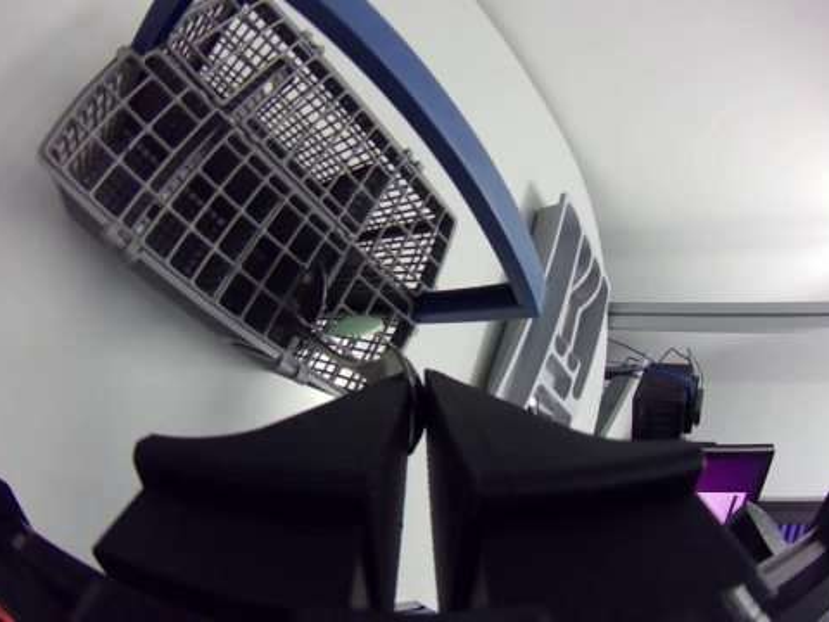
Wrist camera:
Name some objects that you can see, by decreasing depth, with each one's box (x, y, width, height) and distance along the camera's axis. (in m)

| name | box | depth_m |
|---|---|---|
| green utensil | [325, 316, 58, 21] | 0.192 |
| blue frame | [133, 0, 413, 323] | 0.091 |

